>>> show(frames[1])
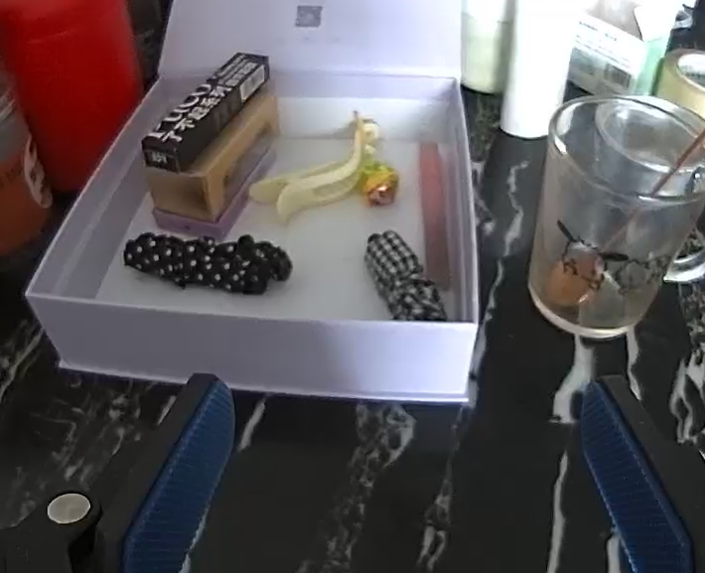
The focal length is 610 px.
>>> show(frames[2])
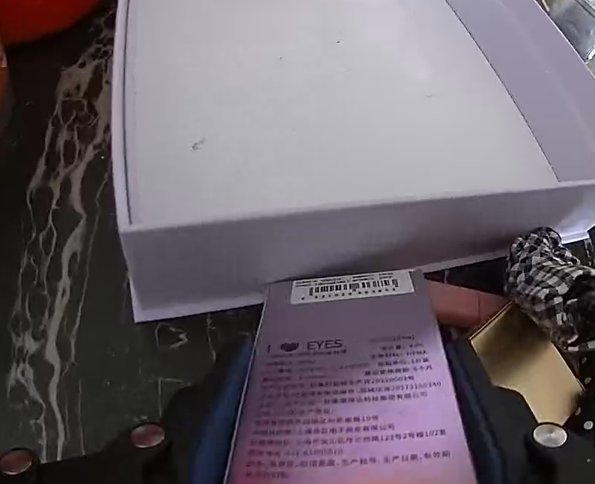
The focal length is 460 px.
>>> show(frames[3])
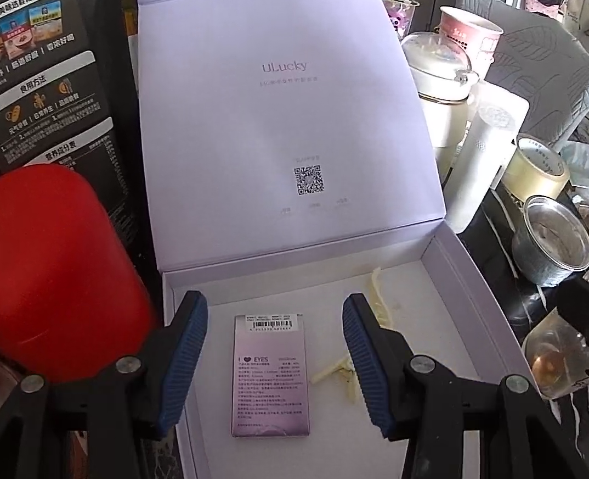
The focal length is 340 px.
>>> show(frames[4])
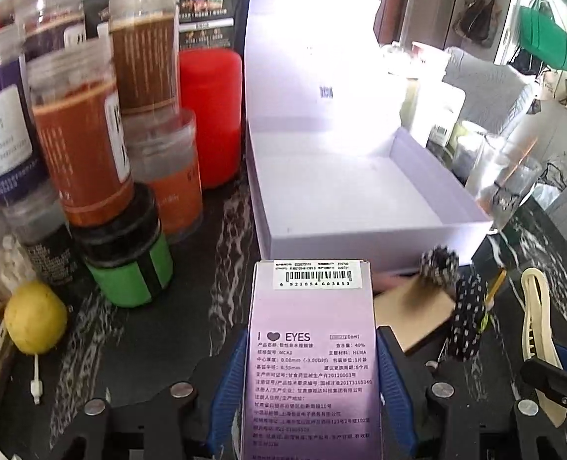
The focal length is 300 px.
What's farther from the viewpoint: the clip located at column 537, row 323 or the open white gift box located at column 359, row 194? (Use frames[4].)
the open white gift box
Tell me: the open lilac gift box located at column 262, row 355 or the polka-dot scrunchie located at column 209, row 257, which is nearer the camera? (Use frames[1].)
the open lilac gift box
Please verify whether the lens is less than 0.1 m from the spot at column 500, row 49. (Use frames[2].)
no
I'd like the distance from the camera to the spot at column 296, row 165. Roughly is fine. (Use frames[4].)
about 0.39 m
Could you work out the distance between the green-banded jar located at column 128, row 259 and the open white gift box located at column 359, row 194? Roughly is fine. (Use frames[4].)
about 0.26 m
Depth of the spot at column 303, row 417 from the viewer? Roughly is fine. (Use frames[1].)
about 0.30 m
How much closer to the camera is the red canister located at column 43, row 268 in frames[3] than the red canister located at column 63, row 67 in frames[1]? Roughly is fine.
0.24 m
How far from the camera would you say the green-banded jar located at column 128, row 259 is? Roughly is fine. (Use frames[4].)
about 0.19 m
